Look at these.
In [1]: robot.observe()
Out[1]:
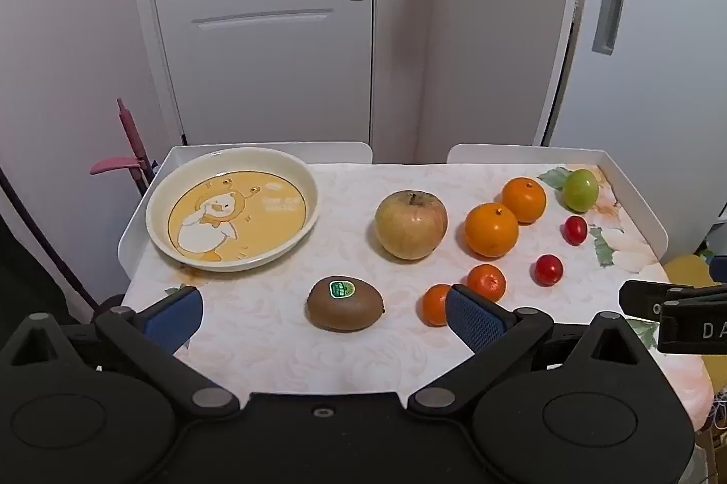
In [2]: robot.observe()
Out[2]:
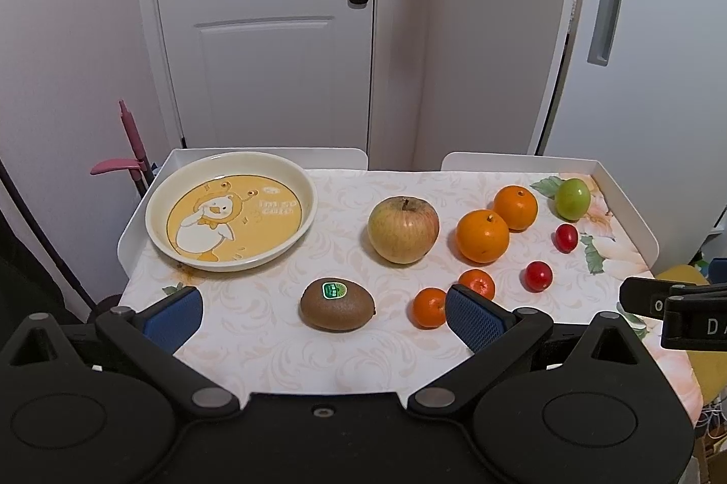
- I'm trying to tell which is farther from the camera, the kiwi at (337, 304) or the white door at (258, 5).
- In terms of distance to the camera, between the kiwi at (337, 304) and the white door at (258, 5) the larger belongs to the white door.
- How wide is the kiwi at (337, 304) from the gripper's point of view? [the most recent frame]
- The estimated width of the kiwi at (337, 304) is 6.7 centimetres.
